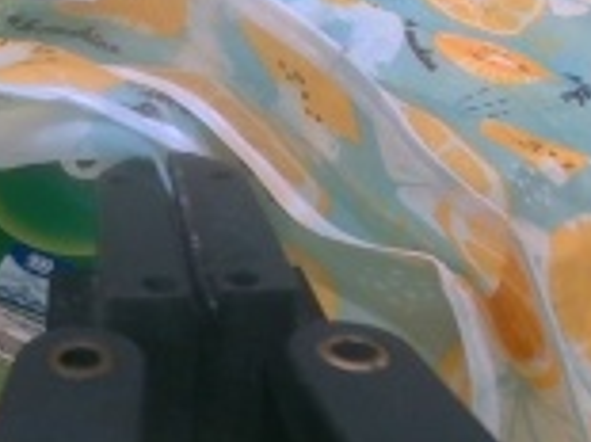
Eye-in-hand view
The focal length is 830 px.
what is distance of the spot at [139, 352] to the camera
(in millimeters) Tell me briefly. Maybe 69 mm.
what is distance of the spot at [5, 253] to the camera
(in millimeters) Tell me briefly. Maybe 149 mm.
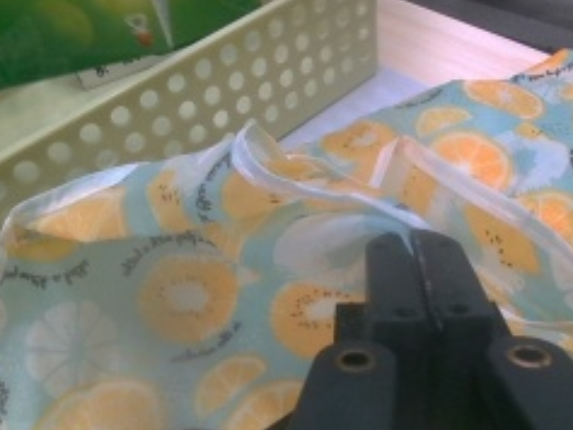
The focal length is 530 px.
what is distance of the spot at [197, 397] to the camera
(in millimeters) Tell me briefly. Maybe 220 mm.
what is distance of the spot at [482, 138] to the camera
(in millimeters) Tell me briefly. Maybe 280 mm.
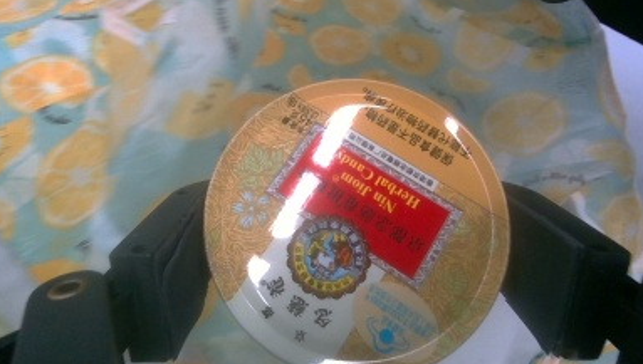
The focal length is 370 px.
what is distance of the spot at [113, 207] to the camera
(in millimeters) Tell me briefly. Maybe 196 mm.
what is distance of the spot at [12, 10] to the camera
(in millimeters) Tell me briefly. Maybe 266 mm.
